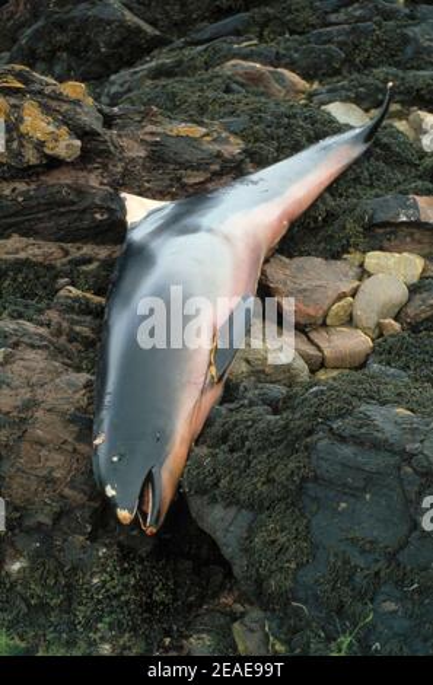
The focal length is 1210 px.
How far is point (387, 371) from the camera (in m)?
6.750
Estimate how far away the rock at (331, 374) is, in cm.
757.0
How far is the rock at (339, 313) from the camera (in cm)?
801.2
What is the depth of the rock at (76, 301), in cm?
752.3
